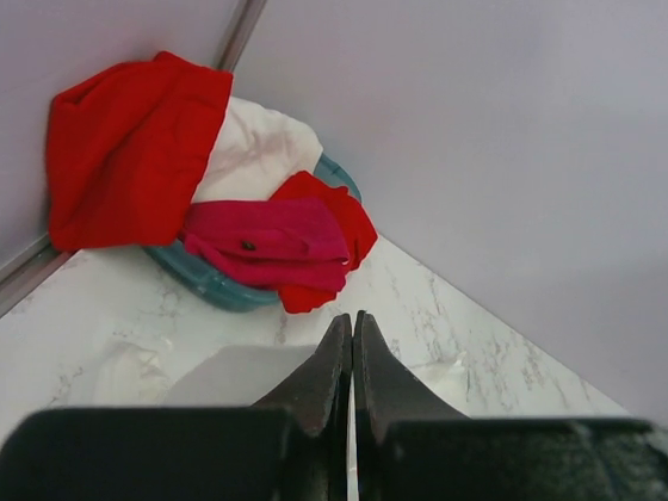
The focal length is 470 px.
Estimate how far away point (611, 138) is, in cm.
70.2
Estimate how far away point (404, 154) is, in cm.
79.2
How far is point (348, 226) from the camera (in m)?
0.70
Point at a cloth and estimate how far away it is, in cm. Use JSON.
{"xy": [133, 130], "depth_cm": 51.8}
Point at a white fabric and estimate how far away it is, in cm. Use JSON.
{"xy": [263, 147], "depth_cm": 70.6}
